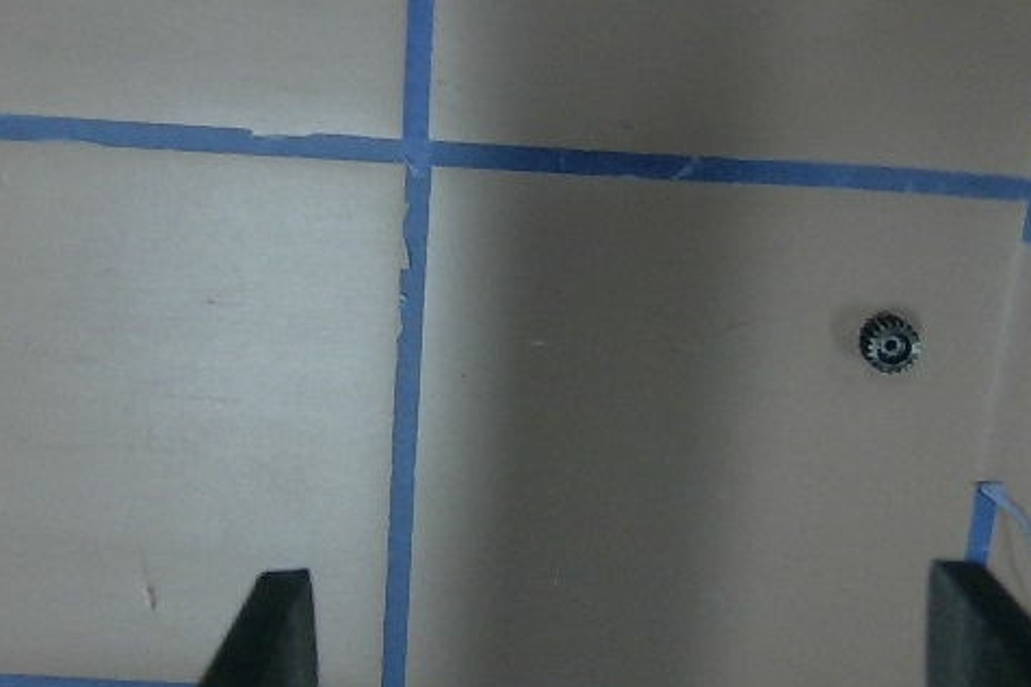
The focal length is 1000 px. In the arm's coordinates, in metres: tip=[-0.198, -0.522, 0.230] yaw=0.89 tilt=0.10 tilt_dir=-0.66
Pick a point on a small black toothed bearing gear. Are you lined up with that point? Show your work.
Small black toothed bearing gear: at (889, 341)
Spot straight below the gripper: (567, 249)
Error right in the picture ≈ 0.128 m
Error up in the picture ≈ -0.039 m
Picture right, in the arm's axes = (cos(yaw), sin(yaw)) = (cos(0.89), sin(0.89)) = (0.629, 0.777)
Picture up, in the arm's axes = (-sin(yaw), cos(yaw)) = (-0.777, 0.629)
Move = error right × picture right + error up × picture up = 0.128 × (0.629, 0.777) + (-0.039) × (-0.777, 0.629) = (0.111, 0.075) m
Goal = tip + move = (-0.198, -0.522) + (0.111, 0.075) = (-0.087, -0.447) m
Distance to move = √(0.111² + 0.075²) = 0.134 m
Lined up (within 0.02 m)? 0.134 ≥ 0.02, so no
